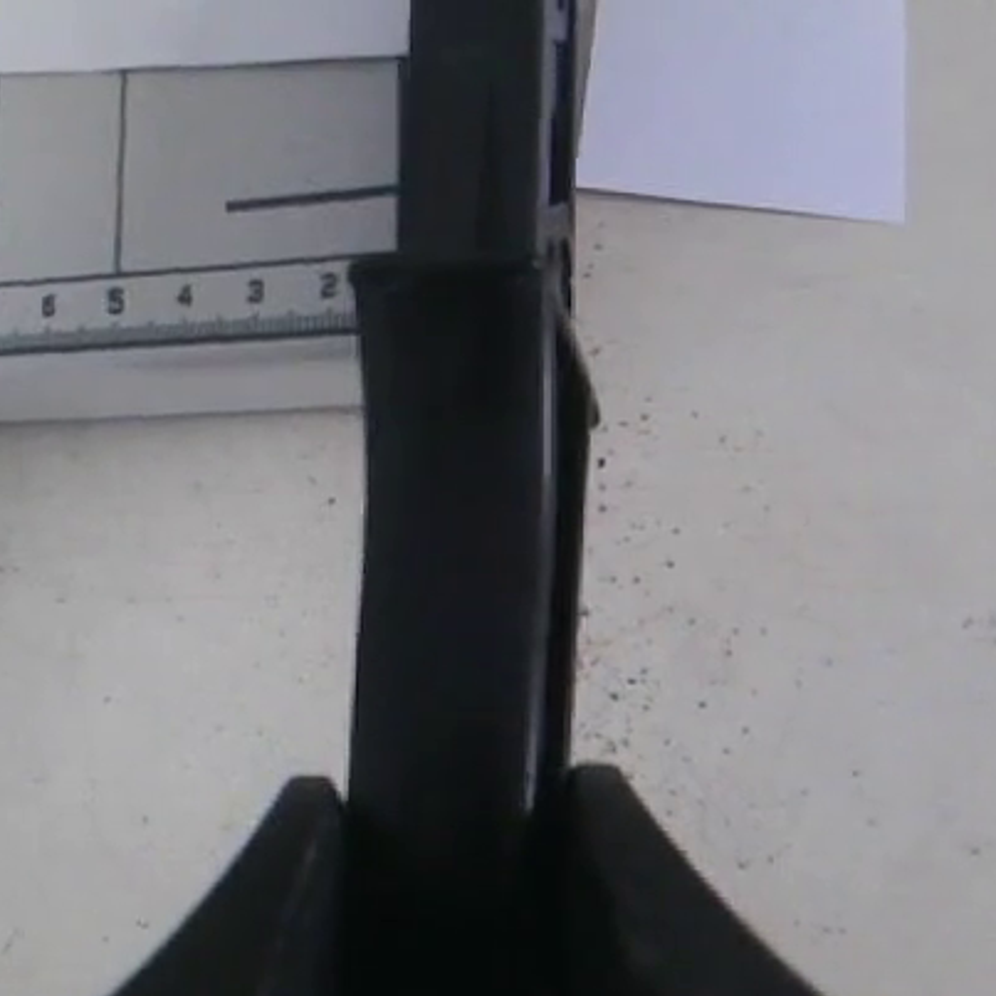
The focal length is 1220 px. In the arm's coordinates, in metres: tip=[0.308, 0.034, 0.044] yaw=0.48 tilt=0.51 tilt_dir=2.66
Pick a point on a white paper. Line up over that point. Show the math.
White paper: at (767, 105)
Where the gripper would land: (448, 864)
Offset right in the image ≈ 0.028 m
Offset up in the image ≈ 0.098 m
Image right, in the arm's axes = (cos(yaw), sin(yaw)) = (cos(0.48), sin(0.48)) = (0.887, 0.462)
Image up, in the arm's axes = (-sin(yaw), cos(yaw)) = (-0.462, 0.887)
Move = offset right × image right + offset up × image up = 0.028 × (0.887, 0.462) + 0.098 × (-0.462, 0.887) = (-0.020, 0.100) m
New position = tip + move = (0.308, 0.034) + (-0.020, 0.100) = (0.288, 0.134) m
Distance to move = √((-0.020)² + 0.100²) = 0.102 m
Already lined up (within 0.02 m)? 0.102 ≥ 0.02, so no
